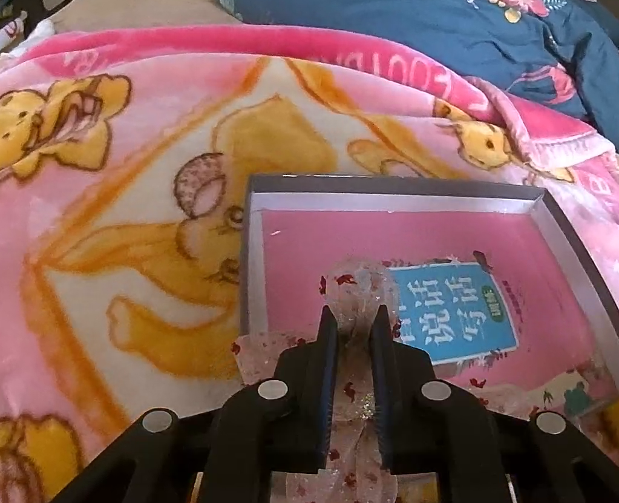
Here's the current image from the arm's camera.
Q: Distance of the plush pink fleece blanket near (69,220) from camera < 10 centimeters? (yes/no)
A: No
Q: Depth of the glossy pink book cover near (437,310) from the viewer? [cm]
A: 27 centimeters
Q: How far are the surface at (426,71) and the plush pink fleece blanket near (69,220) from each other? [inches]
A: 17 inches
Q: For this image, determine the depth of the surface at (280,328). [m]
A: 0.25 meters
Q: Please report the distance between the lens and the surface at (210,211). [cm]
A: 30 centimeters
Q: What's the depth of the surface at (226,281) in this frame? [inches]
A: 10 inches
